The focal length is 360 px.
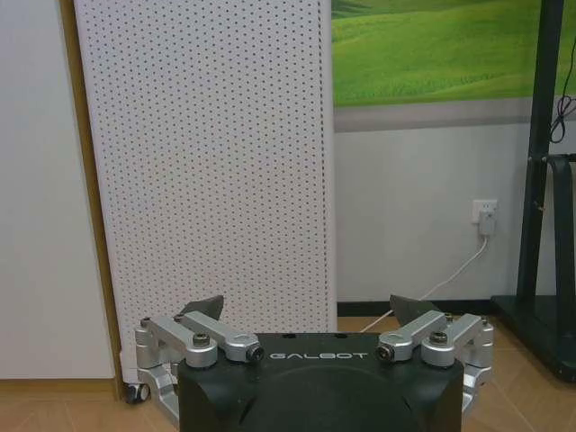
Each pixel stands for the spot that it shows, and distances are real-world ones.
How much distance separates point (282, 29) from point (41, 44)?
0.516 m

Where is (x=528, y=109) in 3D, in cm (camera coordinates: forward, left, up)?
(116.8, -80.3, 37.8)

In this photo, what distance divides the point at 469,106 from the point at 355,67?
40.4 cm

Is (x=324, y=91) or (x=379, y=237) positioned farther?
(x=379, y=237)

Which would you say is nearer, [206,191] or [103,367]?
[206,191]

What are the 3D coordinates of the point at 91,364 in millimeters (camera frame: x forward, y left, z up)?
(894, 505, -363)

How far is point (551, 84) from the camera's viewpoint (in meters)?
1.033

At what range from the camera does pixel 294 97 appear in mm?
743

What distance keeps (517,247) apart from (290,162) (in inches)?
38.80

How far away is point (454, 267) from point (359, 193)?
0.451 m

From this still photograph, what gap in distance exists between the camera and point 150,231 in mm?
826

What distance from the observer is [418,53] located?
1158 millimetres

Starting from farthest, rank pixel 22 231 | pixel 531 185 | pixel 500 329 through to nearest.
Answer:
pixel 500 329 > pixel 531 185 > pixel 22 231

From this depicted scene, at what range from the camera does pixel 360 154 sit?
123.8 cm

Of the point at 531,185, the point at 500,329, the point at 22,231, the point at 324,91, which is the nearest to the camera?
the point at 324,91

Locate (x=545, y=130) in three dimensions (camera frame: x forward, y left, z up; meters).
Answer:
(1.059, -0.780, 0.277)

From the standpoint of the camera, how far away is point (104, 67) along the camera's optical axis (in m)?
0.759

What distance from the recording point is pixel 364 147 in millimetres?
1232

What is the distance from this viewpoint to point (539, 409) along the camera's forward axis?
0.841 m

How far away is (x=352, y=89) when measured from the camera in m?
1.197

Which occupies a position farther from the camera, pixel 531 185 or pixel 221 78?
pixel 531 185

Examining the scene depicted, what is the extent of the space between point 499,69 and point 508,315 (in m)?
0.805

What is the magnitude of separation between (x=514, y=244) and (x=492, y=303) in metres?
0.230
